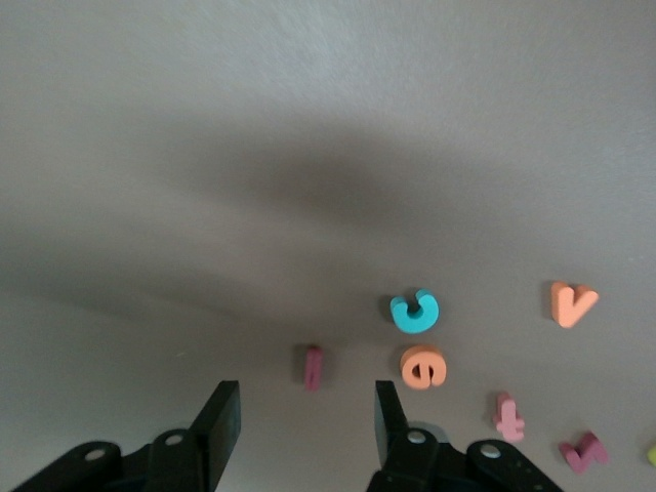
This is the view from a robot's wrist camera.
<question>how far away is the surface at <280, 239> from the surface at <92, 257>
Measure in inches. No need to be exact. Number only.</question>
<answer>4</answer>
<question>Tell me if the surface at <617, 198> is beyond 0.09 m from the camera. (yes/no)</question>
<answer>Yes.</answer>
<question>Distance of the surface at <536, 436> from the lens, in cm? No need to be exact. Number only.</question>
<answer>25</answer>
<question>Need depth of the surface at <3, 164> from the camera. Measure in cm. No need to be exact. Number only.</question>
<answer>18</answer>
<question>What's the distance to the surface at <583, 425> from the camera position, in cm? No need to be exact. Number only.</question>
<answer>25</answer>
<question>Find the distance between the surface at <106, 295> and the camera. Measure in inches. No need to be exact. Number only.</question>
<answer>8</answer>
